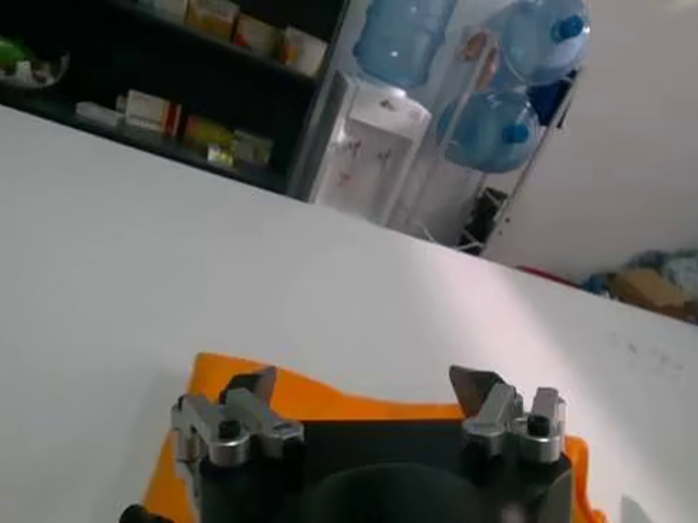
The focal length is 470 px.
the spot at pixel column 194, row 85 depth: 171cm
closest between the spot at pixel column 304, row 112 and the spot at pixel column 516, row 33: The spot at pixel column 516, row 33
the spot at pixel column 169, row 124 depth (from camera): 169cm
the spot at pixel column 677, row 198 or the spot at pixel column 159, row 486 farther away: The spot at pixel column 677, row 198
